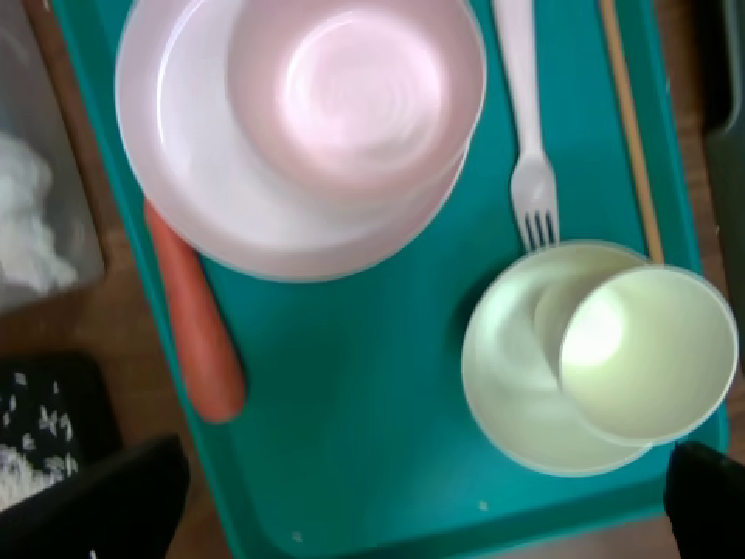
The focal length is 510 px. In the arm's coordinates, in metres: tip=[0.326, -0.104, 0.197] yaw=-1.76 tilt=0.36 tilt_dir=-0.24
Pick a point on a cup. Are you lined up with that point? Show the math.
Cup: at (635, 328)
Going straight down, the gripper lands at: (419, 306)
Error right in the image ≈ 0.120 m
Error up in the image ≈ -0.009 m
Image right, in the arm's axes = (cos(yaw), sin(yaw)) = (cos(-1.76), sin(-1.76)) = (-0.188, -0.982)
Image up, in the arm's axes = (-sin(yaw), cos(yaw)) = (0.982, -0.188)
Move = error right · image right + error up · image up = 0.120 · (-0.188, -0.982) + (-0.009) · (0.982, -0.188) = (-0.031, -0.116) m
Goal = tip + move = (0.326, -0.104) + (-0.031, -0.116) = (0.295, -0.220) m
Length of the move = √((-0.031)² + (-0.116)²) = 0.120 m
Lined up (within 0.02 m)? 0.120 ≥ 0.02, so no
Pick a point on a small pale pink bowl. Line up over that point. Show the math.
Small pale pink bowl: at (356, 72)
Going straight down, the gripper lands at: (419, 306)
Error right in the image ≈ -0.036 m
Error up in the image ≈ 0.129 m
Image right, in the arm's axes = (cos(yaw), sin(yaw)) = (cos(-1.76), sin(-1.76)) = (-0.188, -0.982)
Image up, in the arm's axes = (-sin(yaw), cos(yaw)) = (0.982, -0.188)
Move = error right · image right + error up · image up = -0.036 · (-0.188, -0.982) + 0.129 · (0.982, -0.188) = (0.133, 0.011) m
Goal = tip + move = (0.326, -0.104) + (0.133, 0.011) = (0.459, -0.093) m
Length of the move = √(0.133² + 0.011²) = 0.133 m
Lined up before moving (within 0.02 m)? 0.133 ≥ 0.02, so no
